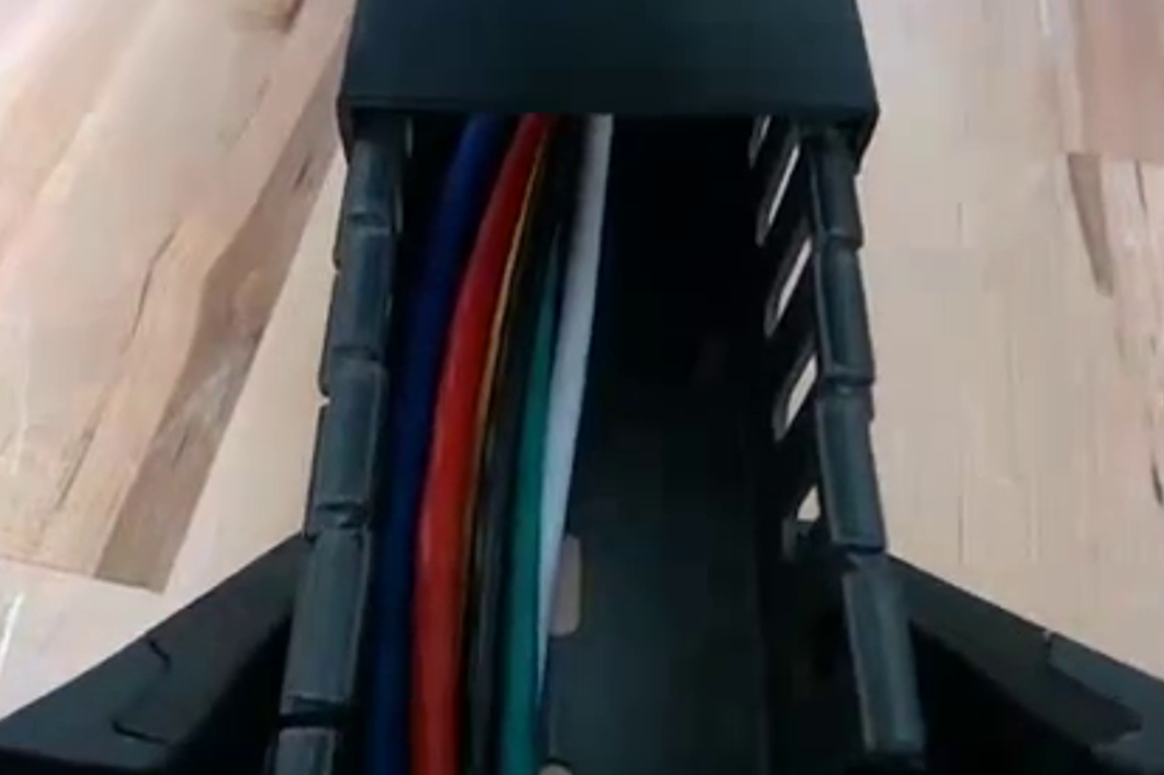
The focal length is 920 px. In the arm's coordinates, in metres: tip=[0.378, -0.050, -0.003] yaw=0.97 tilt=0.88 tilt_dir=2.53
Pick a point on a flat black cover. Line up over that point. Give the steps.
Flat black cover: at (607, 1)
Where the gripper would land: (573, 563)
Offset right in the picture: about 0.001 m
Offset up in the picture: about 0.042 m
Picture right, in the arm's axes = (cos(yaw), sin(yaw)) = (cos(0.97), sin(0.97)) = (0.565, 0.825)
Picture up, in the arm's axes = (-sin(yaw), cos(yaw)) = (-0.825, 0.565)
Move = offset right * picture right + offset up * picture up = 0.001 * (0.565, 0.825) + 0.042 * (-0.825, 0.565) = (-0.034, 0.025) m
New position = tip + move = (0.378, -0.050) + (-0.034, 0.025) = (0.344, -0.025) m
Distance to move = sqrt((-0.034)^2 + 0.025^2) = 0.042 m
Already lined up (within 0.02 m)? 0.042 >= 0.02, so no
